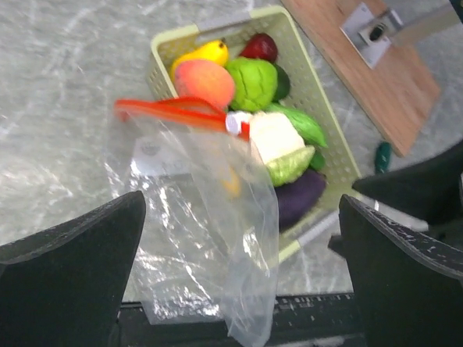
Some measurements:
Find the basket and give the pixel. -> (331, 129)
Give a pixel on the peach, and its distance along the optical axis in m. -> (204, 83), 0.349 meters
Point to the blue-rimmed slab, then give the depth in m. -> This image doesn't seem to have a blue-rimmed slab in it.
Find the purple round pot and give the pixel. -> There isn't a purple round pot in this view.
